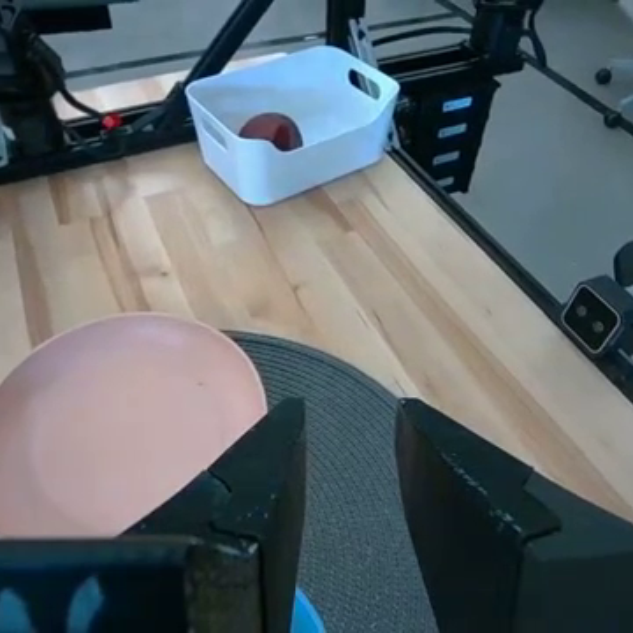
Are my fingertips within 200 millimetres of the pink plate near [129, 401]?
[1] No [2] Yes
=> [1]
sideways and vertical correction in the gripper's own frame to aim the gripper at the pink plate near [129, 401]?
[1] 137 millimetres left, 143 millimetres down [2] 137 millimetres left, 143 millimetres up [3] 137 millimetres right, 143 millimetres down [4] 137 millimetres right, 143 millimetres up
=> [1]
